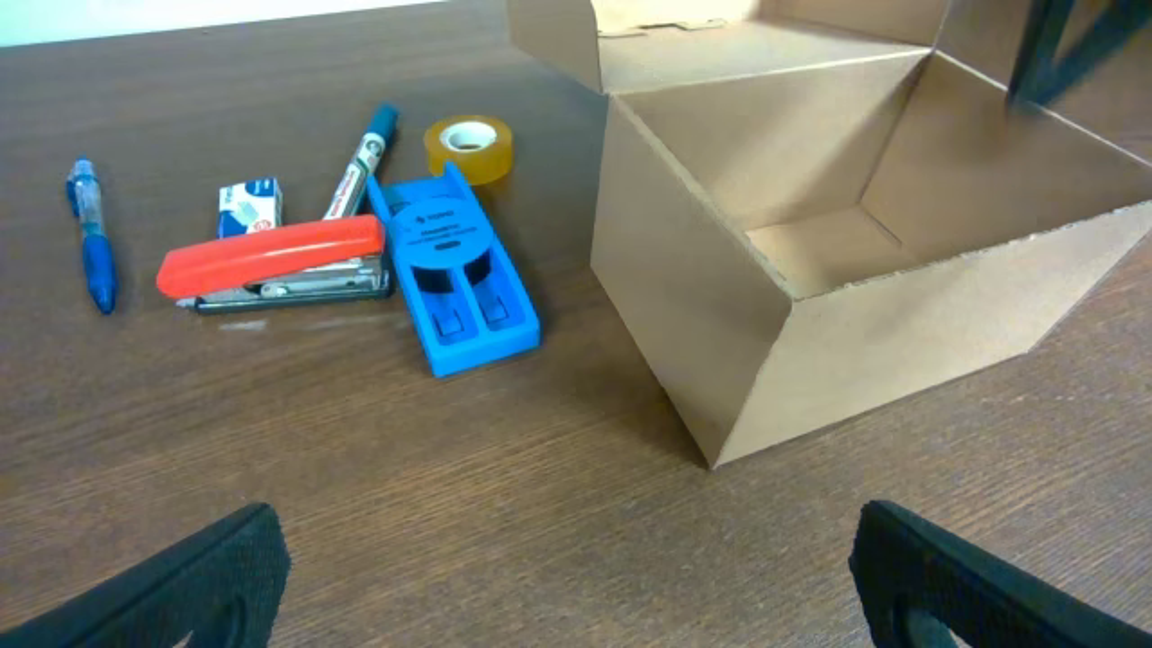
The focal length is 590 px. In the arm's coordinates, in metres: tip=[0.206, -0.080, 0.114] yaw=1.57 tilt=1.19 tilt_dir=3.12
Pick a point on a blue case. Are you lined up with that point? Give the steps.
Blue case: pixel (465, 296)
Spot straight below the gripper: below the image
Offset right in the image ≈ -0.046 m
Offset up in the image ≈ 0.157 m
Image right, in the arm's axes = (cos(yaw), sin(yaw)) = (cos(1.57), sin(1.57)) = (0.001, 1.000)
Image up, in the arm's axes = (-sin(yaw), cos(yaw)) = (-1.000, 0.001)
Move = offset right * image right + offset up * image up = -0.046 * (0.001, 1.000) + 0.157 * (-1.000, 0.001) = (-0.157, -0.046) m
New position = tip + move = (0.206, -0.080) + (-0.157, -0.046) = (0.049, -0.126) m
Length of the move = sqrt((-0.157)^2 + (-0.046)^2) = 0.164 m
Lined up (within 0.02 m)? 0.164 >= 0.02, so no
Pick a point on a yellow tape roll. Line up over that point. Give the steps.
Yellow tape roll: pixel (470, 141)
Spot straight below the gripper: below the image
Offset right in the image ≈ -0.062 m
Offset up in the image ≈ 0.298 m
Image right, in the arm's axes = (cos(yaw), sin(yaw)) = (cos(1.57), sin(1.57)) = (0.001, 1.000)
Image up, in the arm's axes = (-sin(yaw), cos(yaw)) = (-1.000, 0.001)
Move = offset right * image right + offset up * image up = -0.062 * (0.001, 1.000) + 0.298 * (-1.000, 0.001) = (-0.298, -0.062) m
New position = tip + move = (0.206, -0.080) + (-0.298, -0.062) = (-0.092, -0.142) m
Length of the move = sqrt((-0.298)^2 + (-0.062)^2) = 0.304 m
Lined up already (within 0.02 m)? 0.304 >= 0.02, so no
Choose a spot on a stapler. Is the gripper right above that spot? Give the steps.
Stapler: pixel (314, 261)
Spot straight below the gripper: below the image
Offset right in the image ≈ -0.118 m
Offset up in the image ≈ 0.166 m
Image right, in the arm's axes = (cos(yaw), sin(yaw)) = (cos(1.57), sin(1.57)) = (0.001, 1.000)
Image up, in the arm's axes = (-sin(yaw), cos(yaw)) = (-1.000, 0.001)
Move = offset right * image right + offset up * image up = -0.118 * (0.001, 1.000) + 0.166 * (-1.000, 0.001) = (-0.166, -0.118) m
New position = tip + move = (0.206, -0.080) + (-0.166, -0.118) = (0.040, -0.198) m
Length of the move = sqrt((-0.166)^2 + (-0.118)^2) = 0.204 m
Lined up (within 0.02 m)? 0.204 >= 0.02, so no
